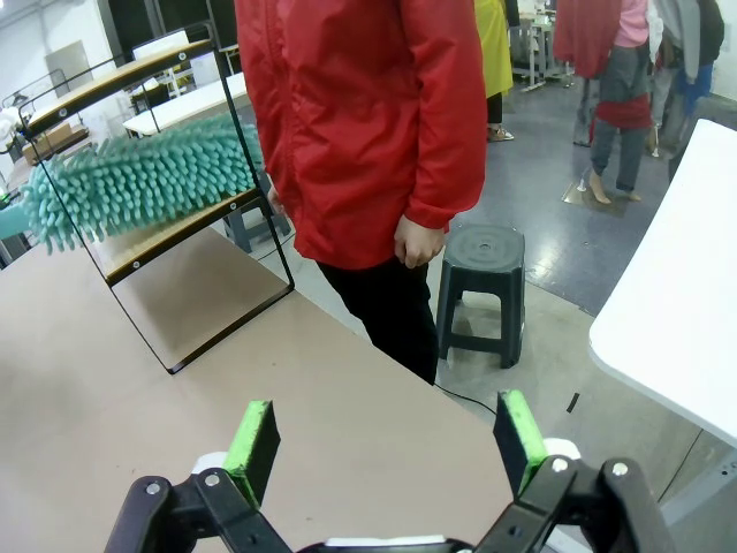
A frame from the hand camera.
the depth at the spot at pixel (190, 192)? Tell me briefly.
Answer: The camera is 42.7 centimeters from the spot at pixel (190, 192).
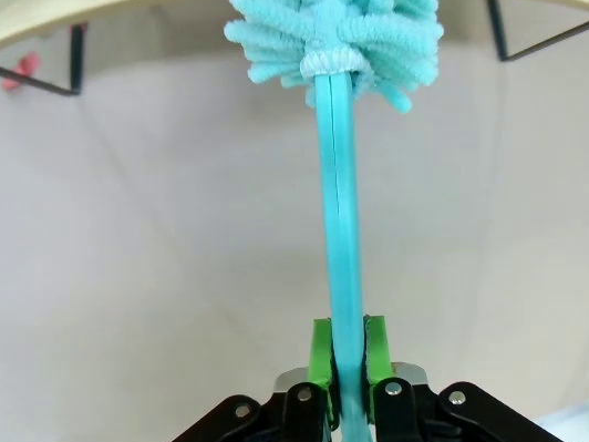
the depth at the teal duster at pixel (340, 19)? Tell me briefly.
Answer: The camera is 10.6 centimeters from the teal duster at pixel (340, 19).
